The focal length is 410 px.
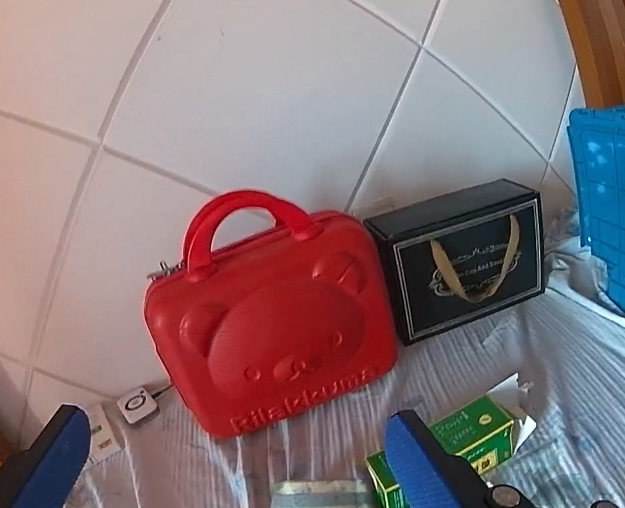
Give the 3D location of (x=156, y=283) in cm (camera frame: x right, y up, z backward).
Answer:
(-18.7, -3.4, -46.6)

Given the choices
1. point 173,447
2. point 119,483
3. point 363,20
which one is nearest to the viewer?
point 119,483

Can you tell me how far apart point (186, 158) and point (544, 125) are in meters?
0.782

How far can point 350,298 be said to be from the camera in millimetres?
471

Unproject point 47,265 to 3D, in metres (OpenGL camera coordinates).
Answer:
(-0.427, -0.011, -0.564)

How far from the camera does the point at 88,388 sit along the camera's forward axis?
63.6 cm

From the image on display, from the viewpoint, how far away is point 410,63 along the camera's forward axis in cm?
67.6

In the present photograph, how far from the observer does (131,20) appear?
0.519 m

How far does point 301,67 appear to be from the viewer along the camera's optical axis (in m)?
0.622

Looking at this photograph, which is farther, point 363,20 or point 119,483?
point 363,20

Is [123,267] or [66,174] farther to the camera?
[123,267]

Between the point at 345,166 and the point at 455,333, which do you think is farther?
the point at 345,166

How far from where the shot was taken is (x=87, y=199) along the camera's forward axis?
1.852 ft

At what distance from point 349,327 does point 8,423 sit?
2.285 ft

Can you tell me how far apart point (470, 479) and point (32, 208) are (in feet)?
2.207

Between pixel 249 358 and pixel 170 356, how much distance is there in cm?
9.1

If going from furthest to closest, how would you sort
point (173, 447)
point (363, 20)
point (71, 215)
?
1. point (363, 20)
2. point (71, 215)
3. point (173, 447)

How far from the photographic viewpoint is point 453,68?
27.74 inches

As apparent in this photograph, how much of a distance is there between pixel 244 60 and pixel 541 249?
555mm

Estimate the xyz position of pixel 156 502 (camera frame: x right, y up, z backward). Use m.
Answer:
(-0.183, -0.307, -0.410)

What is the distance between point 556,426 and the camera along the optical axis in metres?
0.374

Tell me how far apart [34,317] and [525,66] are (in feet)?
3.649

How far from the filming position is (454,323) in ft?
1.986
